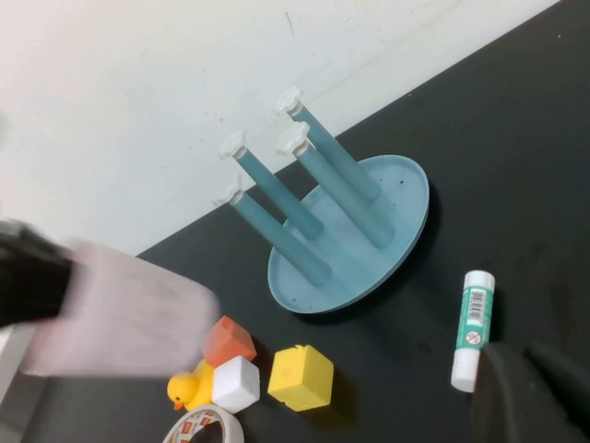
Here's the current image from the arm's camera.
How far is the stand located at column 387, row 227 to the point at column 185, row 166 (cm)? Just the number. 34.6
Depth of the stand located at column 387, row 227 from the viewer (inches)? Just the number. 17.7
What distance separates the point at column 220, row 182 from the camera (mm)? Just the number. 722
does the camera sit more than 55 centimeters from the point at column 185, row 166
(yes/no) Yes.
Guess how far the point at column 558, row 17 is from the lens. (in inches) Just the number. 19.7
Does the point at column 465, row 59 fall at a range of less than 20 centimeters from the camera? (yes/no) No.
